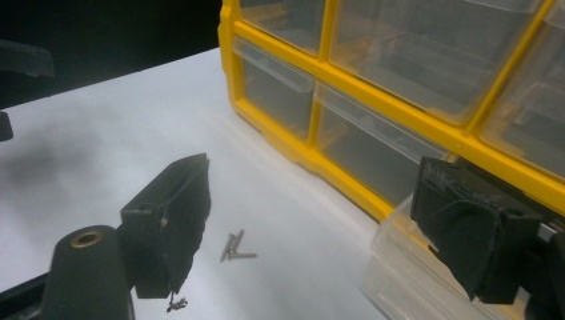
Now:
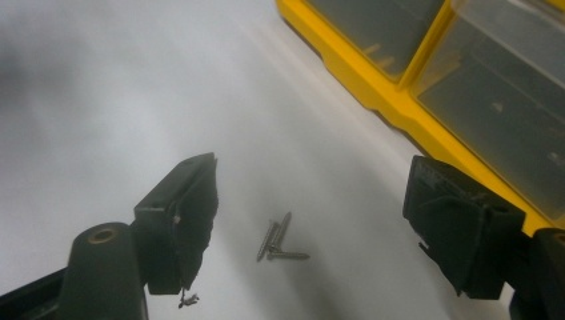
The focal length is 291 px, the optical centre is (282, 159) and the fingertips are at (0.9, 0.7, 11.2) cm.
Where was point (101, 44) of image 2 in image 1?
[110, 136]
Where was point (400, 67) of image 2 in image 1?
[307, 134]
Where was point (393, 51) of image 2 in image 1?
[305, 126]
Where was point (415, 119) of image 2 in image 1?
[322, 165]
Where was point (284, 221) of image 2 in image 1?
[239, 235]
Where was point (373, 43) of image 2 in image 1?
[293, 122]
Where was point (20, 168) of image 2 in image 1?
[49, 219]
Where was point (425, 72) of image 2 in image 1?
[320, 135]
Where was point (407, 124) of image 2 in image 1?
[318, 168]
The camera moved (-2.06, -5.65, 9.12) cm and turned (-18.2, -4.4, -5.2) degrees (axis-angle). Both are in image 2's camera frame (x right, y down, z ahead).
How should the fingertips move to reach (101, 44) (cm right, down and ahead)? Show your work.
Match in image 1: (110, 136)
Lens distortion: small
With the camera's turn undone = (110, 136) rotated by (18.2, 4.4, 5.2) degrees = (133, 25)
Disparity in x = 133 - 101 = 32 px
Pixels from centre = 133 - 282 = -149 px
Depth = (focal length × move right - pixels from centre × move ahead) / disparity = (291 × (-2.06) - (-149) × 9.12) / 32 = (-599.46 - (-1358.88)) / 32 = 759.42 / 32 = 23.7 cm
Right of the camera = (x - centre x) × depth / focal length = (101 - 282) × 23.7 / 291 = -14.7 cm
Down from the camera = (y - centre y) × depth / focal length = (44 - 159) × 23.7 / 291 = -9.4 cm
Offset = (right, down, depth) - fingertips = (-14.7, -9.4, 23.7) - (0.9, 0.7, 11.2) = (-15.6, -10.1, 12.5) cm
Between the fingers? no
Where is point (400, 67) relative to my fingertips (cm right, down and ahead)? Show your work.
Match in image 1: (307, 134)
Lens distortion: small
With the camera's turn undone = (307, 134) rotated by (18.2, 4.4, 5.2) degrees = (340, 38)
Disparity in x = 340 - 400 = -60 px
Pixels from centre = 340 - 282 = 58 px
Depth = (focal length × move right - pixels from centre × move ahead) / disparity = (291 × (-2.06) - 58 × 9.12) / (-60) = (-599.46 - 528.96) / (-60) = -1128.42 / (-60) = 18.8 cm
Right of the camera = (x - centre x) × depth / focal length = (400 - 282) × 18.8 / 291 = 7.6 cm
Down from the camera = (y - centre y) × depth / focal length = (67 - 159) × 18.8 / 291 = -5.9 cm
Offset = (right, down, depth) - fingertips = (7.6, -5.9, 18.8) - (0.9, 0.7, 11.2) = (6.7, -6.6, 7.6) cm
Between the fingers? no
